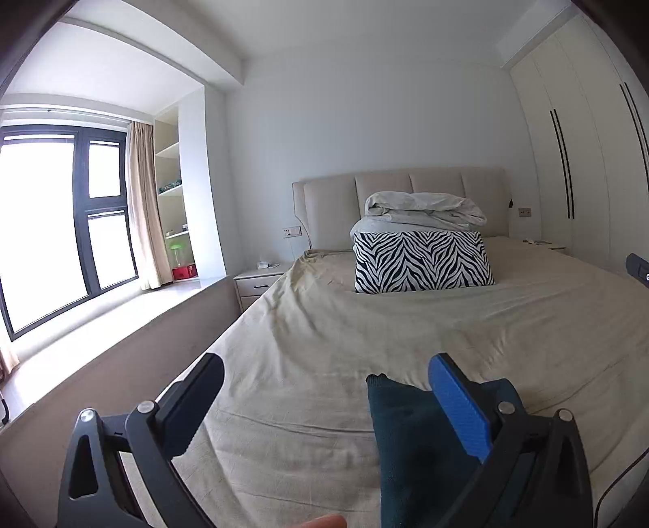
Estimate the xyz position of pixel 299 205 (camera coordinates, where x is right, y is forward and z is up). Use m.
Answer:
(-0.212, 1.965, 0.611)

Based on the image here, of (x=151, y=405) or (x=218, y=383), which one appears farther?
(x=218, y=383)

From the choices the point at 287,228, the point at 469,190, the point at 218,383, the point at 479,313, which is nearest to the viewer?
the point at 218,383

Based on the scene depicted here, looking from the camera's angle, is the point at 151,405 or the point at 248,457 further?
the point at 248,457

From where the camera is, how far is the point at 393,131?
70.42 inches

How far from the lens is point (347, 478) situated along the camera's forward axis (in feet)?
0.787

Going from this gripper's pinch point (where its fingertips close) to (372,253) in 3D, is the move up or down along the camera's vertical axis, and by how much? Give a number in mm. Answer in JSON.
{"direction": "up", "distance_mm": 142}

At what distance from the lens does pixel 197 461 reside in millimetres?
263

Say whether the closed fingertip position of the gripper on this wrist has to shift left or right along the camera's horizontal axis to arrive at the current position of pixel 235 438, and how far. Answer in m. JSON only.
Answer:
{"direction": "left", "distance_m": 0.144}

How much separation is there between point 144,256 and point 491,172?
317.3 cm

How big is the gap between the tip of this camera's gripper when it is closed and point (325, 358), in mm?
429

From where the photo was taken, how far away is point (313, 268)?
1503 mm

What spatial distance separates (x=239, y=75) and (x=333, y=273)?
223.0 cm

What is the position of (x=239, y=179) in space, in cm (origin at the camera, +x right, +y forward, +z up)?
(-81.7, 210.7, 94.9)

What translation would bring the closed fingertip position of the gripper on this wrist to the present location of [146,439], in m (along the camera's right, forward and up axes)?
(-0.053, -0.083, -0.012)

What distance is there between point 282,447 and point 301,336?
36.9 centimetres

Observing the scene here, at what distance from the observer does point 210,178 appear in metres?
1.786

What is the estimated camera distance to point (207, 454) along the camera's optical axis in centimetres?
27.9

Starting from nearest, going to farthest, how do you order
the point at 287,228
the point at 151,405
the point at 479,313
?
the point at 151,405
the point at 479,313
the point at 287,228

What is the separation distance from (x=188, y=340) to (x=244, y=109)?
211.5cm

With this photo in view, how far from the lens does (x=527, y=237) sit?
180.4cm

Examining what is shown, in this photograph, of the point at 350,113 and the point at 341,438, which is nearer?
the point at 341,438

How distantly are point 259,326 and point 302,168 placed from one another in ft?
5.481

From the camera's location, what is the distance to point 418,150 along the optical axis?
5.887 ft

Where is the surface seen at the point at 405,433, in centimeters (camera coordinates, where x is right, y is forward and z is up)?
(10.0, 25.9, -19.3)

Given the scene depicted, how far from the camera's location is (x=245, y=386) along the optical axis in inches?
17.90

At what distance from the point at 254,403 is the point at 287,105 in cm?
234.4
